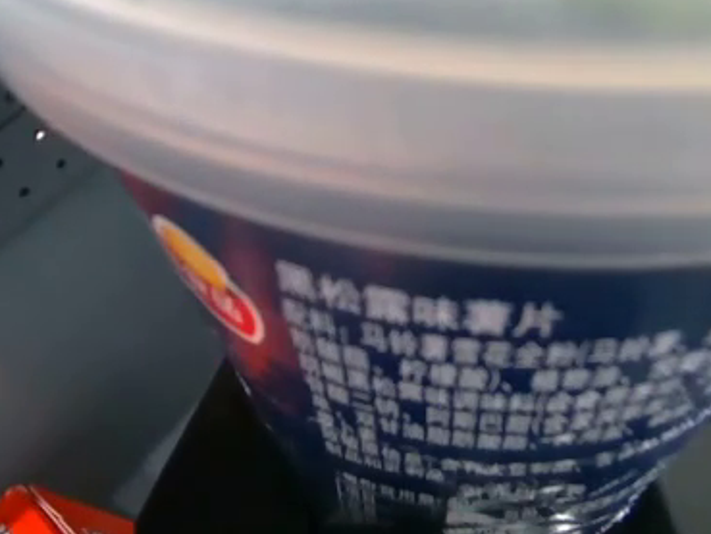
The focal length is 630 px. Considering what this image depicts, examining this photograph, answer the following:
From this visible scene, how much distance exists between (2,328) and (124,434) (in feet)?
0.30

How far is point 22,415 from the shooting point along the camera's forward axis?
11.56 inches

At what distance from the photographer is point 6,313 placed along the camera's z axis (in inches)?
12.86

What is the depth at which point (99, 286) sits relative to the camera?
328mm

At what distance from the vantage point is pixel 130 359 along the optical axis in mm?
302

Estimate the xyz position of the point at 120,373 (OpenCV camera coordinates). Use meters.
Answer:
(-0.108, 0.049, 0.299)

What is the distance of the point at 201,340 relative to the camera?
1.004 feet

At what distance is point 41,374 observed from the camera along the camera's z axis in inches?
11.95

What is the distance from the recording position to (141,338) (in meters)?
0.31

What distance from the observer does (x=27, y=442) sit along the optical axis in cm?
28.6

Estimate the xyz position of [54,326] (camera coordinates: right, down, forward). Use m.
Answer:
(-0.147, 0.029, 0.318)

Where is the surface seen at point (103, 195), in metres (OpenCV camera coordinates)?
(-0.142, -0.040, 0.364)

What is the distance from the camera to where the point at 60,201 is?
0.36m
